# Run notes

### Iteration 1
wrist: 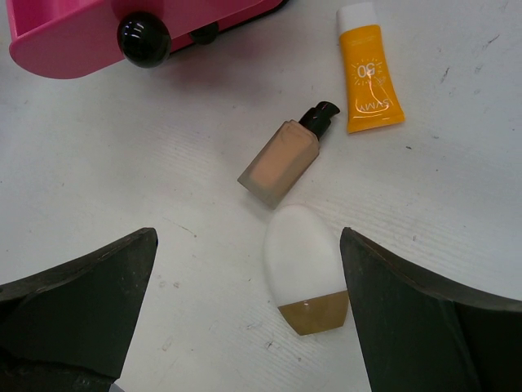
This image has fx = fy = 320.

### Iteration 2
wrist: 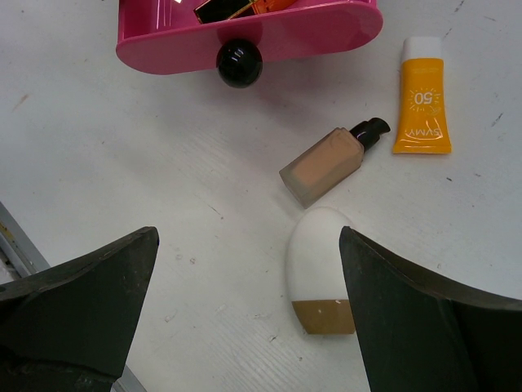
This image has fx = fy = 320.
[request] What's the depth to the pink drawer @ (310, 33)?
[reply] 0.196 m
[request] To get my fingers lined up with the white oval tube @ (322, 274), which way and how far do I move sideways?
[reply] right 0.053 m
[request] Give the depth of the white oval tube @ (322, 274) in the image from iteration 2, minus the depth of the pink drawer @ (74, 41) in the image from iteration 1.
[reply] 0.044 m

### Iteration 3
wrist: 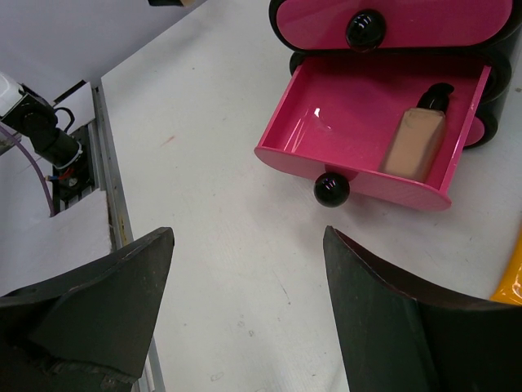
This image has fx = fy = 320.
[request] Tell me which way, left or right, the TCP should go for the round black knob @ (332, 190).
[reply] right
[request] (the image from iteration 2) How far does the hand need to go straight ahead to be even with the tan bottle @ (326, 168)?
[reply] 0.107 m
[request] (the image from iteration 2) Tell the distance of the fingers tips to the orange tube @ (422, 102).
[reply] 0.218 m
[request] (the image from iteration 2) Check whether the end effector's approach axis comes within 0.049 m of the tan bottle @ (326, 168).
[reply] no
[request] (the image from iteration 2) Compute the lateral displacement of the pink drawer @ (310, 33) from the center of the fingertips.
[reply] right 0.036 m
